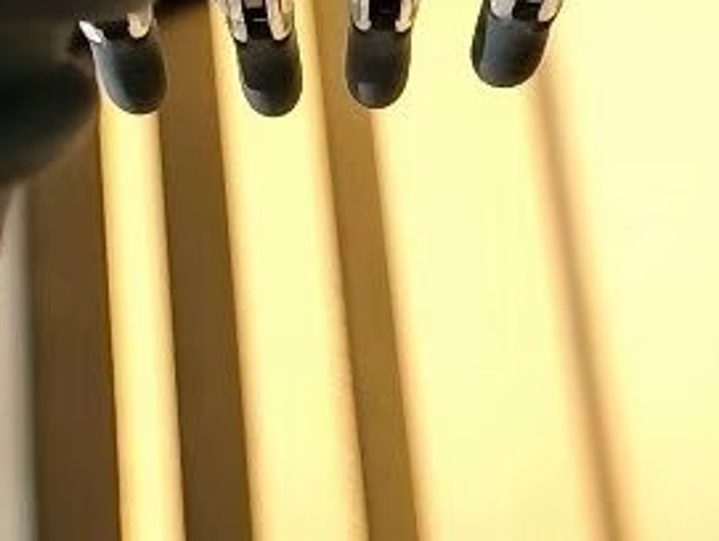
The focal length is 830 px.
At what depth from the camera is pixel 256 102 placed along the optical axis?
17.1 cm

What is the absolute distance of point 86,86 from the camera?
0.066 metres

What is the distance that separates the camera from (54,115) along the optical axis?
0.062 metres

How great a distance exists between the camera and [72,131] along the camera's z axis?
0.065 m
